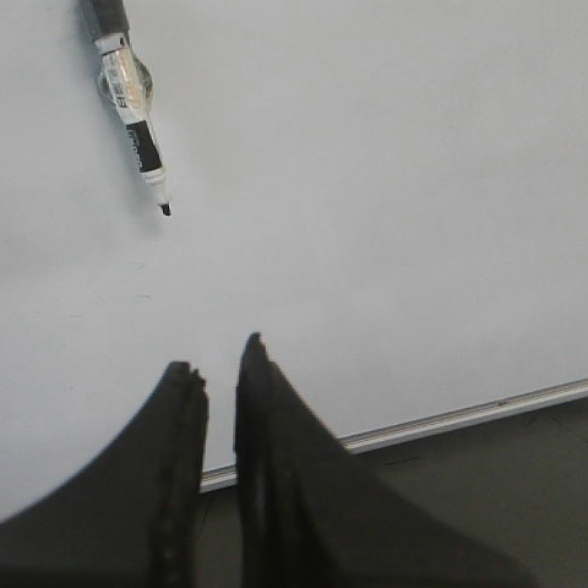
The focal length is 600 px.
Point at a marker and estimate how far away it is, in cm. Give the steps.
Pixel: (137, 125)
Opposite edges: (116, 110), (147, 101)
Size in the image = sqrt((147 - 116)**2 + (110 - 101)**2) = 32 px
Physical size ~ 1.8 cm
Distance = focal length * physical size / size in the image = 600 * 1.8 / 32 = 33.8 cm
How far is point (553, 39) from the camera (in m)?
0.388
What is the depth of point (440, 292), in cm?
44.3
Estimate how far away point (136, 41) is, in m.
0.345
